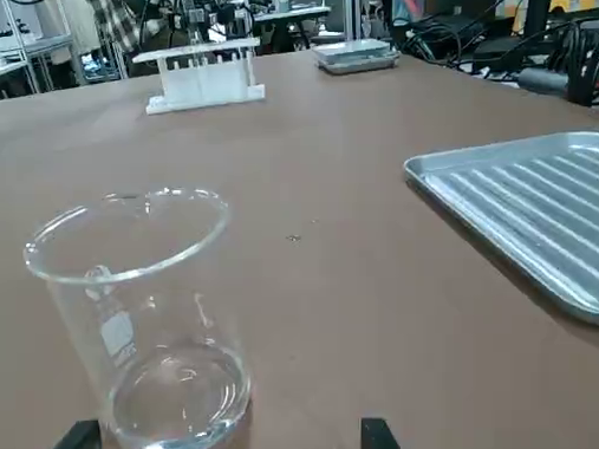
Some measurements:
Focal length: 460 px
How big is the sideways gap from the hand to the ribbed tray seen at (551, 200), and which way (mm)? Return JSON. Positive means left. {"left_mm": -234}
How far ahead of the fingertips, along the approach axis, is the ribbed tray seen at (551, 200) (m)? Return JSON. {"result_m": 0.208}
